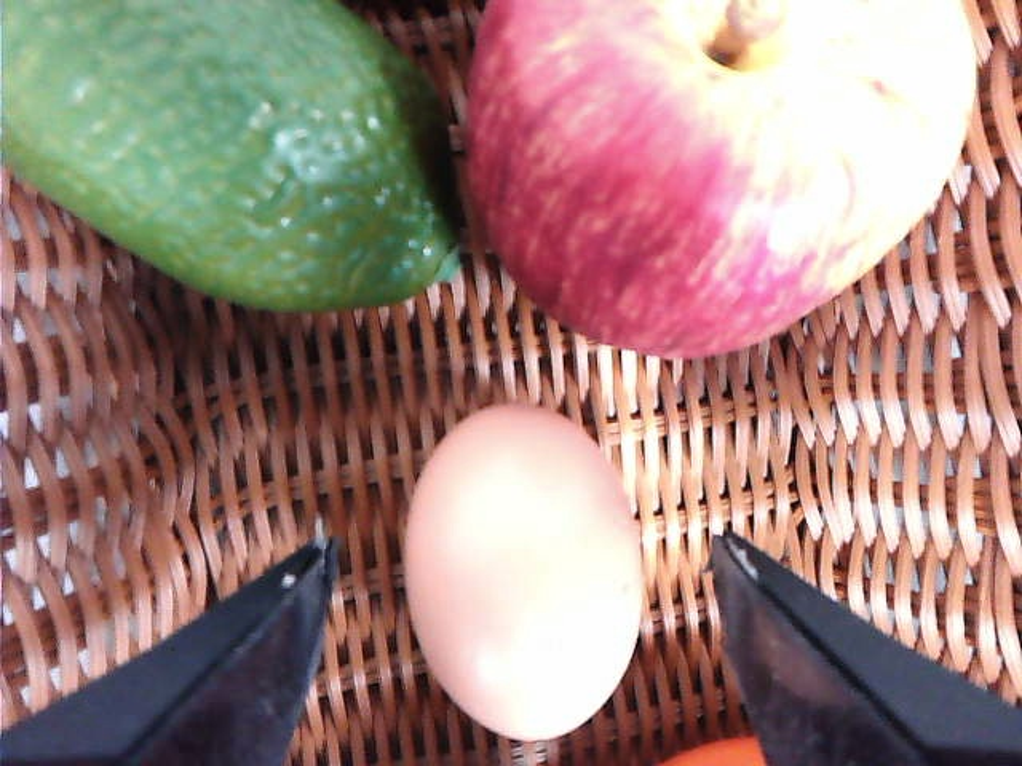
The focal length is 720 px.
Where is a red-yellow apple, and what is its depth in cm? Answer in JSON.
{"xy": [693, 168], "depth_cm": 8.3}
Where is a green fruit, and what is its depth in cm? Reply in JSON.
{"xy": [253, 144], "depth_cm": 9.8}
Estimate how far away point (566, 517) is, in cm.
12.0
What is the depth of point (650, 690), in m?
0.165
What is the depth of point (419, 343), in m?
0.154
